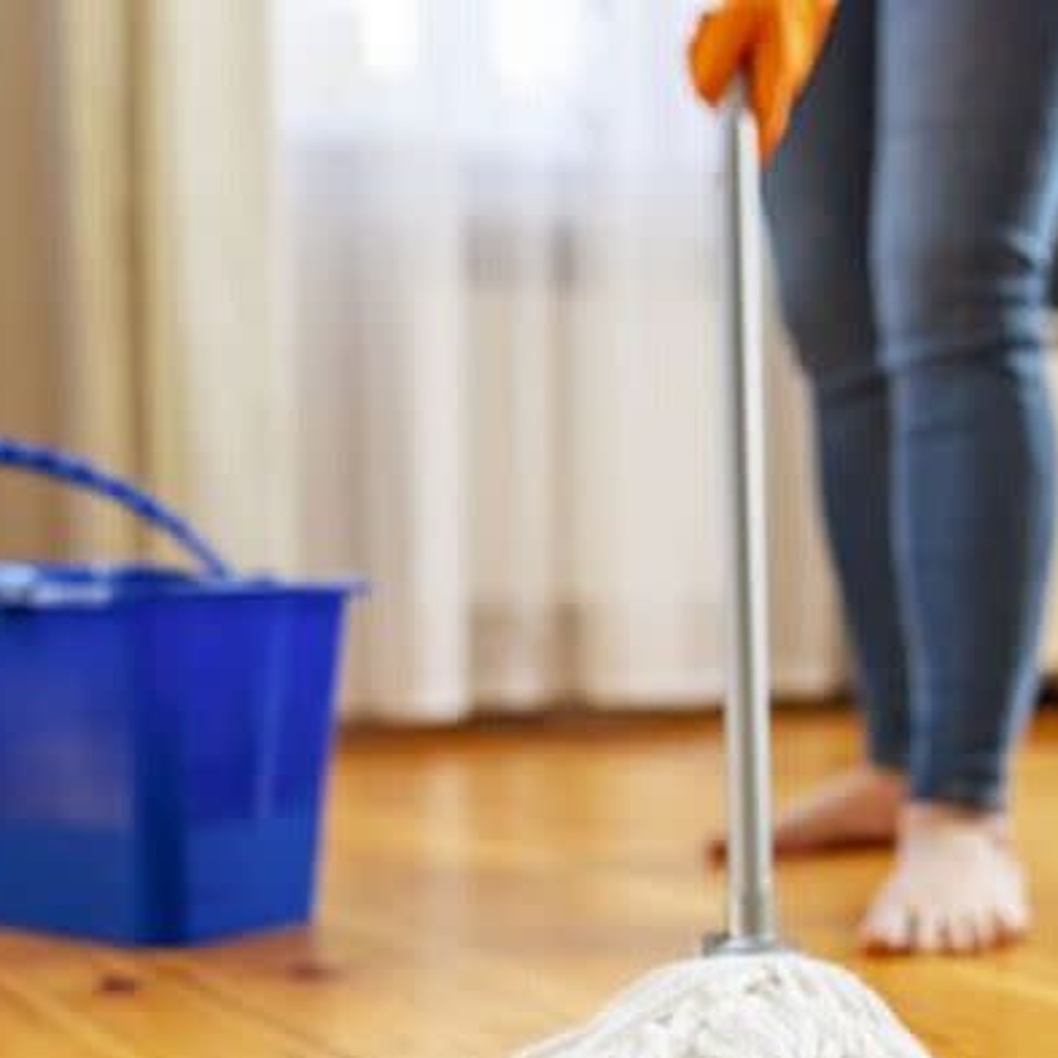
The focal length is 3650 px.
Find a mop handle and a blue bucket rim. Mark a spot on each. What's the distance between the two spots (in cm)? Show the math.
Mop handle: at (749, 547), depth ≈ 220.0 cm
Blue bucket rim: at (90, 588), depth ≈ 301.8 cm
Gap across the image ≈ 48.7 cm
Depth gap = 301.8 - 220.0 = 81.8 cm
Total distance = √(gap across the image² + depth gap²) = √(48.7² + 81.8²) = 95.2 cm
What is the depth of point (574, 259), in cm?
447.4
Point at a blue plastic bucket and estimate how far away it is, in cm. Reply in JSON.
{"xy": [125, 722], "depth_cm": 275.1}
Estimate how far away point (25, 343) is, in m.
4.160
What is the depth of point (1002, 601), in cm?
275.2
